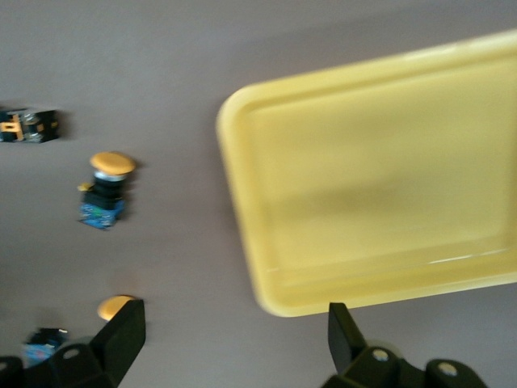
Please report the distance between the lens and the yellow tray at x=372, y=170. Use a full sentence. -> The depth at the yellow tray is 341 mm.
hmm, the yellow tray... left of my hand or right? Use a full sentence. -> To center on the yellow tray, the arm must translate right.
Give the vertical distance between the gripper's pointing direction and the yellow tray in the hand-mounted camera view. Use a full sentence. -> Seen from the wrist camera, the yellow tray sits off the gripper axis vertically, at 66 mm up.
